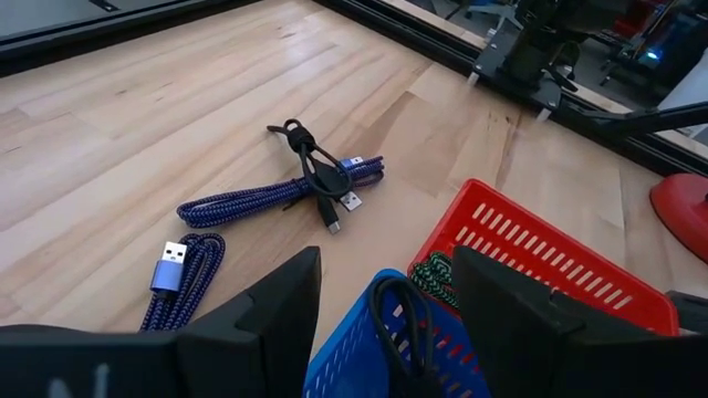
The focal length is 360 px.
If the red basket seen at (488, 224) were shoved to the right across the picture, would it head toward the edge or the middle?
the edge
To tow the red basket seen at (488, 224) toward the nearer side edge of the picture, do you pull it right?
yes
